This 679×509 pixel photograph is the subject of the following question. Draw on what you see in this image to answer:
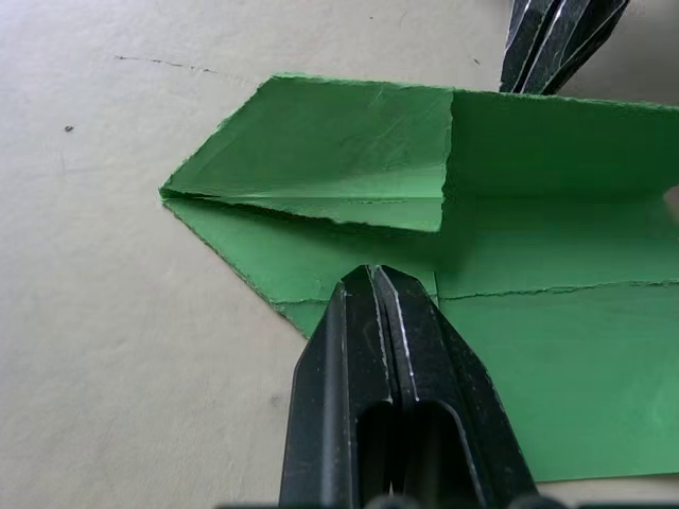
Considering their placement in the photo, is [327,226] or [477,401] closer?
[477,401]

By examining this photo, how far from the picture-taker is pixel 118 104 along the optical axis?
0.13 meters

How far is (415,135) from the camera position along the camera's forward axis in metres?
0.10

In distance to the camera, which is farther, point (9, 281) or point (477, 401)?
point (9, 281)

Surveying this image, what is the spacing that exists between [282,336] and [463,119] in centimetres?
6.8

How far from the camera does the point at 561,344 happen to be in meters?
0.10

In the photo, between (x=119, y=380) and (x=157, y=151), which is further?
(x=157, y=151)

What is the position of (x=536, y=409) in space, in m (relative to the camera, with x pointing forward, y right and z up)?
(0.096, 0.045, -0.036)

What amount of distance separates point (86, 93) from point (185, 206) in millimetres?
54

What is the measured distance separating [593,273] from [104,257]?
0.422 feet

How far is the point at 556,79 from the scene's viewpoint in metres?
0.12

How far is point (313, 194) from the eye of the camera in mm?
106

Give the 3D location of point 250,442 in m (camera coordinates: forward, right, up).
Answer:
(0.088, -0.019, -0.040)

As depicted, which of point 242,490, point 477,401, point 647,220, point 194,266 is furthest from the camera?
point 647,220

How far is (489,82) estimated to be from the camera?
150mm

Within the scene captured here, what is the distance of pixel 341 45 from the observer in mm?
151

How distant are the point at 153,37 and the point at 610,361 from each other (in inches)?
6.71

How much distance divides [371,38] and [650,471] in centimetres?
15.4

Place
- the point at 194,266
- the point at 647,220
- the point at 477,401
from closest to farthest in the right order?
the point at 477,401, the point at 194,266, the point at 647,220

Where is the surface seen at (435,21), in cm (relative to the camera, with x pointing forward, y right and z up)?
(16.3, 3.8, 9.1)

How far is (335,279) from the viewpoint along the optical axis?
4.07 inches

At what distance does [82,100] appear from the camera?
0.412 ft

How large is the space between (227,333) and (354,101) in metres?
0.06
